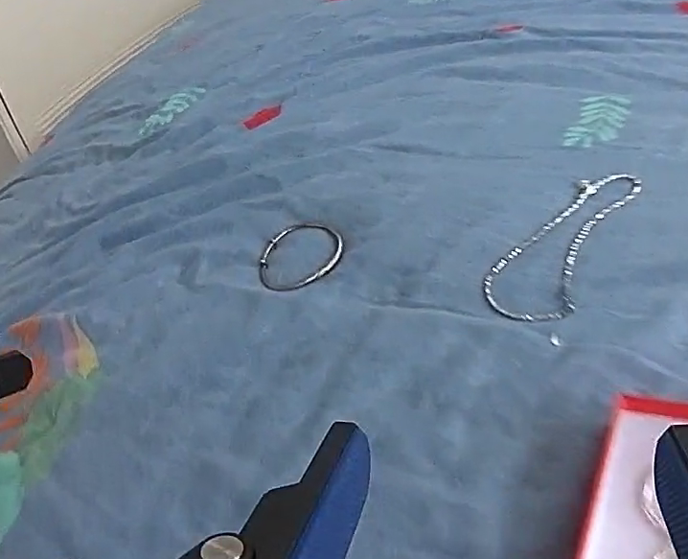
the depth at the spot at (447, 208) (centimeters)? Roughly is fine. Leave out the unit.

45

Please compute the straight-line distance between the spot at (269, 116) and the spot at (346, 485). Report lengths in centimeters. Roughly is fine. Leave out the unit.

57

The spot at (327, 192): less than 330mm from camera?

no

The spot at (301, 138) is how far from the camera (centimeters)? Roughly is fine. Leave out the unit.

58

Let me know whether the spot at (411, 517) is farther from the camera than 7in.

yes

